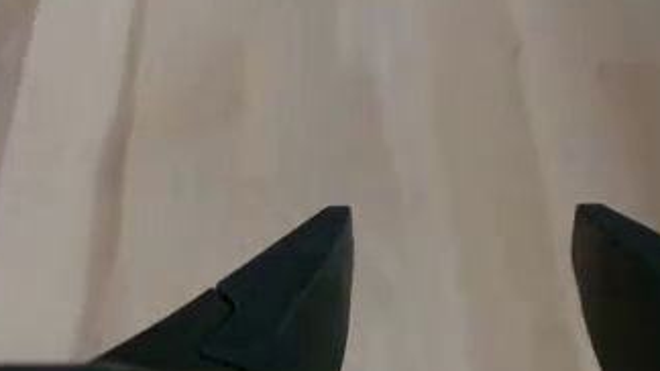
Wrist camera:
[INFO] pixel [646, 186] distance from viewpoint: 12.2 inches
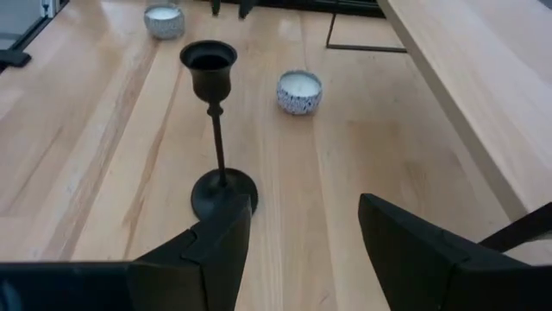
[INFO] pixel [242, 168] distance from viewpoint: 12.5 inches
